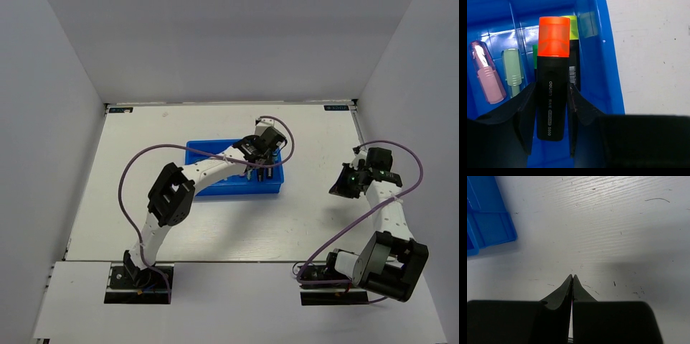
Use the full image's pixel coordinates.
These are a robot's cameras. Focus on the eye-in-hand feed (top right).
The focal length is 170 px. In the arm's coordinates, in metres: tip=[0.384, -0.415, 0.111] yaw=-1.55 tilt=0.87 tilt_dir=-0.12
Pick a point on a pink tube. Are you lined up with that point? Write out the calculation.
Pink tube: pixel (487, 76)
Where the gripper would land if it went straight down: (551, 85)
Error right in the picture ≈ -0.076 m
Error up in the picture ≈ 0.003 m
Picture right, in the arm's axes = (cos(yaw), sin(yaw)) = (cos(-1.55), sin(-1.55)) = (0.021, -1.000)
Picture up, in the arm's axes = (-sin(yaw), cos(yaw)) = (1.000, 0.021)
Move = error right · picture right + error up · picture up = -0.076 · (0.021, -1.000) + 0.003 · (1.000, 0.021) = (0.001, 0.076) m
New position = tip + move = (0.384, -0.415) + (0.001, 0.076) = (0.385, -0.339) m
Length of the move = √(0.001² + 0.076²) = 0.076 m
Lined up (within 0.02 m)? 0.076 ≥ 0.02, so no
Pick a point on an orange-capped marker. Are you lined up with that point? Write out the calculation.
Orange-capped marker: pixel (552, 69)
Where the gripper would land if it went straight down: (551, 85)
Error right in the picture ≈ -0.002 m
Error up in the picture ≈ 0.015 m
Picture right, in the arm's axes = (cos(yaw), sin(yaw)) = (cos(-1.55), sin(-1.55)) = (0.021, -1.000)
Picture up, in the arm's axes = (-sin(yaw), cos(yaw)) = (1.000, 0.021)
Move = error right · picture right + error up · picture up = -0.002 · (0.021, -1.000) + 0.015 · (1.000, 0.021) = (0.015, 0.002) m
New position = tip + move = (0.384, -0.415) + (0.015, 0.002) = (0.399, -0.413) m
Length of the move = √(0.015² + 0.002²) = 0.015 m
Lined up (within 0.02 m)? 0.015 < 0.02, so yes
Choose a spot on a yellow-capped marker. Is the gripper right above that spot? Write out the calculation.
Yellow-capped marker: pixel (573, 31)
Where the gripper would land if it went straight down: (551, 85)
Error right in the picture ≈ 0.035 m
Error up in the picture ≈ 0.061 m
Picture right, in the arm's axes = (cos(yaw), sin(yaw)) = (cos(-1.55), sin(-1.55)) = (0.021, -1.000)
Picture up, in the arm's axes = (-sin(yaw), cos(yaw)) = (1.000, 0.021)
Move = error right · picture right + error up · picture up = 0.035 · (0.021, -1.000) + 0.061 · (1.000, 0.021) = (0.062, -0.034) m
New position = tip + move = (0.384, -0.415) + (0.062, -0.034) = (0.446, -0.449) m
Length of the move = √(0.062² + (-0.034)²) = 0.071 m
Lined up (within 0.02 m)? 0.071 ≥ 0.02, so no
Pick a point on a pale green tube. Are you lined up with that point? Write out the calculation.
Pale green tube: pixel (512, 72)
Where the gripper would land if it went straight down: (551, 85)
Error right in the picture ≈ -0.044 m
Error up in the picture ≈ 0.008 m
Picture right, in the arm's axes = (cos(yaw), sin(yaw)) = (cos(-1.55), sin(-1.55)) = (0.021, -1.000)
Picture up, in the arm's axes = (-sin(yaw), cos(yaw)) = (1.000, 0.021)
Move = error right · picture right + error up · picture up = -0.044 · (0.021, -1.000) + 0.008 · (1.000, 0.021) = (0.007, 0.044) m
New position = tip + move = (0.384, -0.415) + (0.007, 0.044) = (0.391, -0.371) m
Length of the move = √(0.007² + 0.044²) = 0.045 m
Lined up (within 0.02 m)? 0.045 ≥ 0.02, so no
